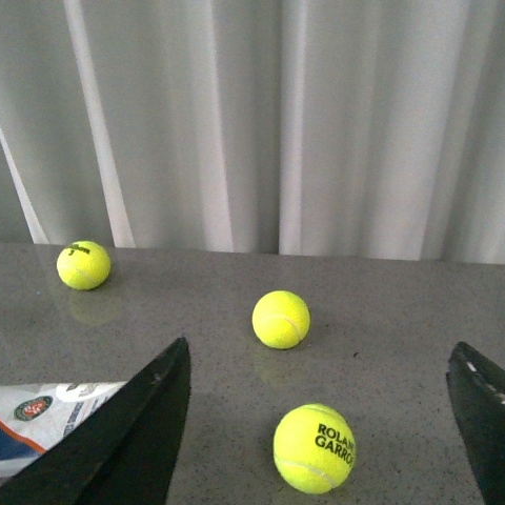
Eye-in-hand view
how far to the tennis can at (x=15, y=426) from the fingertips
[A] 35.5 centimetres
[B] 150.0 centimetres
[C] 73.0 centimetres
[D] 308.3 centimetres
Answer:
A
